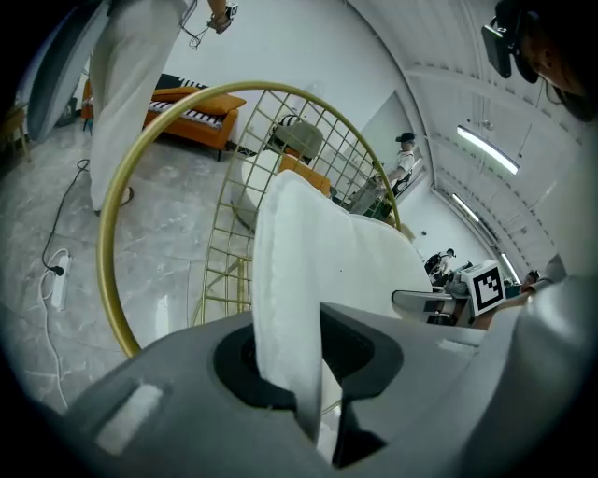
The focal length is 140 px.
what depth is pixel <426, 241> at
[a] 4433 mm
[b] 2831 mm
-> [a] 4433 mm
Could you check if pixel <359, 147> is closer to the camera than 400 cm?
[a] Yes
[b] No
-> [a] Yes
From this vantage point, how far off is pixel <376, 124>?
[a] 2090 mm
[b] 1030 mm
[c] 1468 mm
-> [a] 2090 mm
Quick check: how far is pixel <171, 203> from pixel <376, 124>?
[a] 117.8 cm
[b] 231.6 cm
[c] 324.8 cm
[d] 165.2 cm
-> [c] 324.8 cm
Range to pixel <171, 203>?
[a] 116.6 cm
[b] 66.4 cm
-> [b] 66.4 cm
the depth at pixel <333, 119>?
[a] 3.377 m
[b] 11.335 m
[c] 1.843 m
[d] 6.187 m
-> [c] 1.843 m
